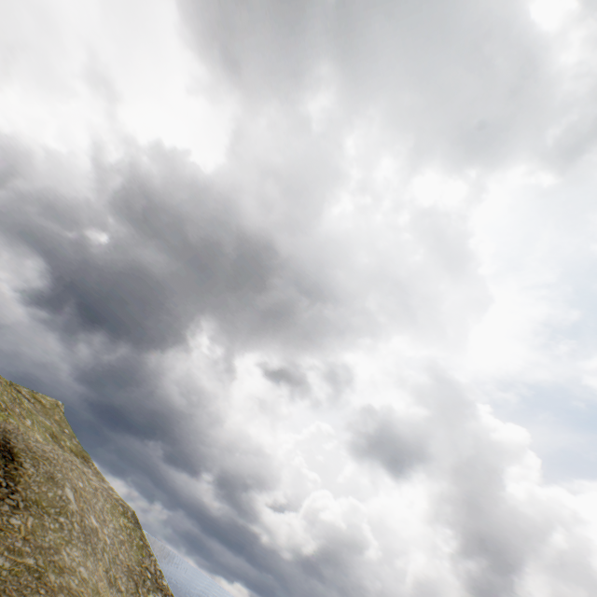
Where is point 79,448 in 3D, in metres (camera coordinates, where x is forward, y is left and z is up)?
(50.94, 37.33, -25.55)

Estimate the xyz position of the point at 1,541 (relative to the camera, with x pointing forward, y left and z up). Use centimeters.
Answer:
(1909, 1900, -1554)

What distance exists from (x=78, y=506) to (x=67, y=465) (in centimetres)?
567

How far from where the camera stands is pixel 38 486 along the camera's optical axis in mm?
25906

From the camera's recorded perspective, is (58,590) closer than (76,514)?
Yes

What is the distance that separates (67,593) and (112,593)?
1069cm

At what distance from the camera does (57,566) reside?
68.4 feet

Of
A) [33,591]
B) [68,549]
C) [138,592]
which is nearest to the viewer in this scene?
[33,591]

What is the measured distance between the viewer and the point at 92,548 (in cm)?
2722

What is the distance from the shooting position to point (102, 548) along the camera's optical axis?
29.2 meters

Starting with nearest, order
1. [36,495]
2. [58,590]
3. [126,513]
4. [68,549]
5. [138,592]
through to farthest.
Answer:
[58,590], [68,549], [36,495], [138,592], [126,513]

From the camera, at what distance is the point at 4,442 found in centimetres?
2772

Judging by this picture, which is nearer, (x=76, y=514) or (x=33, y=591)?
(x=33, y=591)

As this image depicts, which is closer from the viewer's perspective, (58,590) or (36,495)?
(58,590)

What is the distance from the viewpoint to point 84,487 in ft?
107

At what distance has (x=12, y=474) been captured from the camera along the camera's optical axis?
981 inches

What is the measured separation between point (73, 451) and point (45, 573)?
34.6 meters

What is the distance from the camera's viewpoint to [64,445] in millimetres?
46000

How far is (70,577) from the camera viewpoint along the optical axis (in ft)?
69.2

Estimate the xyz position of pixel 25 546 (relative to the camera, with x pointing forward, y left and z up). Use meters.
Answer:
(19.98, 18.27, -16.58)

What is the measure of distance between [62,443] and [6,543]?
32506mm

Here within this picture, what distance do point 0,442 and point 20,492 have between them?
6665 mm

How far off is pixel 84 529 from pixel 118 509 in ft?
48.7
